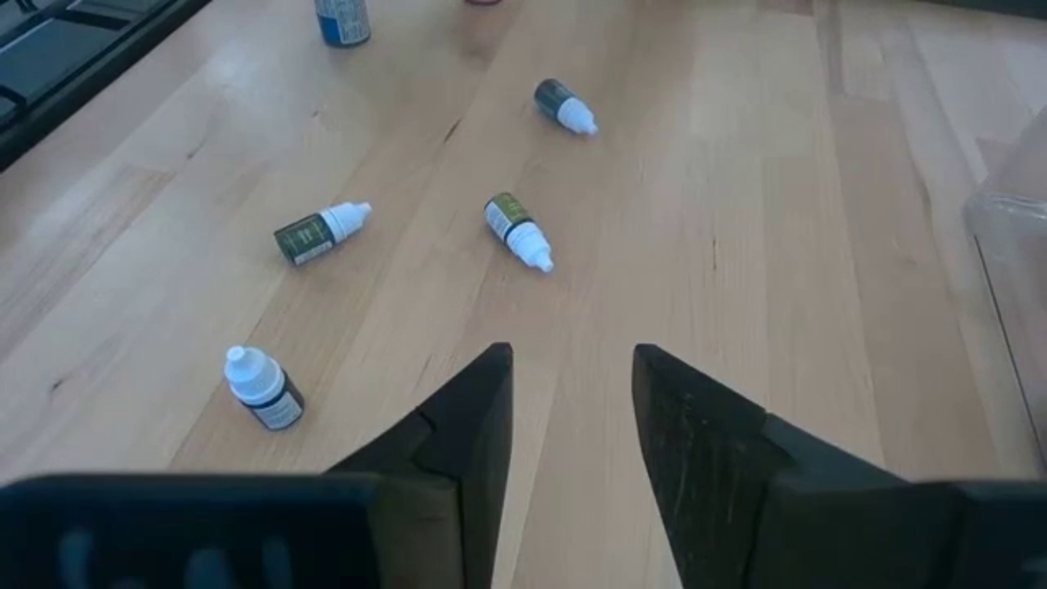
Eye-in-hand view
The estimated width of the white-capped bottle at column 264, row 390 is 1.8cm.
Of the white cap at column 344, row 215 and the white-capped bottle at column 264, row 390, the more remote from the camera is the white cap.
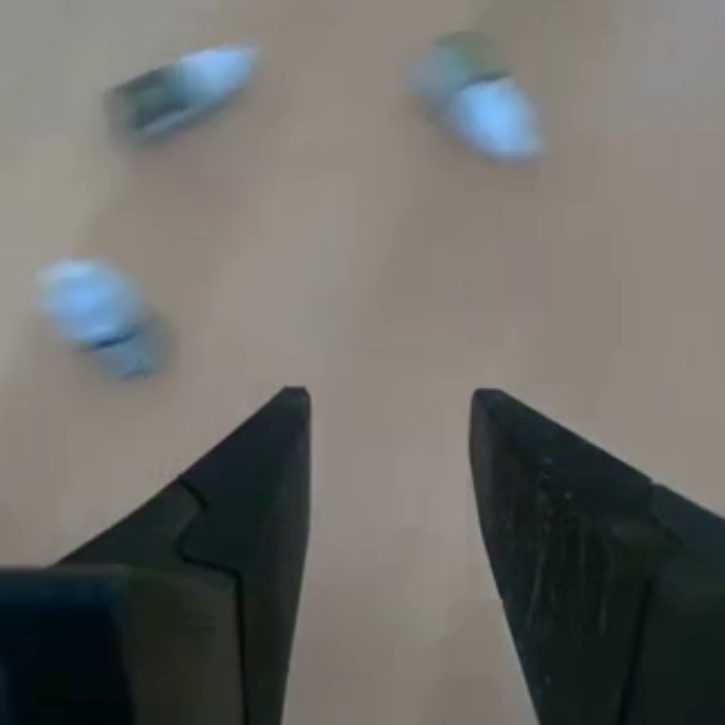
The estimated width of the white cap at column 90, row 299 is 2.0cm.
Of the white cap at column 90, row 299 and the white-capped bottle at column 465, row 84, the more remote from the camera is the white-capped bottle.
